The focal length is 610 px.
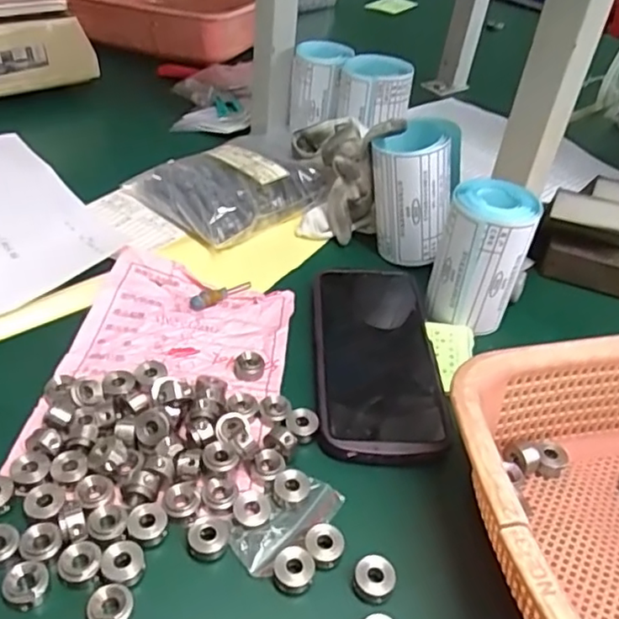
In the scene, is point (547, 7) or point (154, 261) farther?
point (154, 261)

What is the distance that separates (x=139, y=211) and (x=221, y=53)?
41.0 cm

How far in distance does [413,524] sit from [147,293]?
0.811 ft

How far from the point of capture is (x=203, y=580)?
30.1 centimetres

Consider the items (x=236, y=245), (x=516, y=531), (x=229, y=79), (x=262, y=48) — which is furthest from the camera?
(x=229, y=79)

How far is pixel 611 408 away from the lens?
0.37 metres

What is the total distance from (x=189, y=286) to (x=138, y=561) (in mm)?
216

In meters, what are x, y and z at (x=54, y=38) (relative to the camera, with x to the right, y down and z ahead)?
(-0.277, -0.295, 0.665)

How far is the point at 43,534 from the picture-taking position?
0.976ft

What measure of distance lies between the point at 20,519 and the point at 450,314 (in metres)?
0.30

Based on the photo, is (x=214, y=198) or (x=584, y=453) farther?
(x=214, y=198)

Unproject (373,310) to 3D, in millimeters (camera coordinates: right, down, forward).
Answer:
(57, 1, 546)

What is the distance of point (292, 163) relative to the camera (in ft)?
1.86

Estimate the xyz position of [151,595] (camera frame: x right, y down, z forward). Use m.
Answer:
(-0.077, 0.139, 0.299)

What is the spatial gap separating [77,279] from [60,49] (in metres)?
0.36

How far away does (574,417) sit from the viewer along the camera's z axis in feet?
1.21

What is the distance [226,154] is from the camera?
1.842 feet

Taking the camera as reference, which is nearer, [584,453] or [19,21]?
[584,453]

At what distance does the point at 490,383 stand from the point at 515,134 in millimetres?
196

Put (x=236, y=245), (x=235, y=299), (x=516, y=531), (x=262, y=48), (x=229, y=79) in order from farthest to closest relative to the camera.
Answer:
(x=229, y=79) → (x=262, y=48) → (x=236, y=245) → (x=235, y=299) → (x=516, y=531)

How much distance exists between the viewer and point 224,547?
30.6 centimetres

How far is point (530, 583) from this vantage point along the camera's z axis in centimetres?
23.2

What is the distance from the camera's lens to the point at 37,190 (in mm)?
553
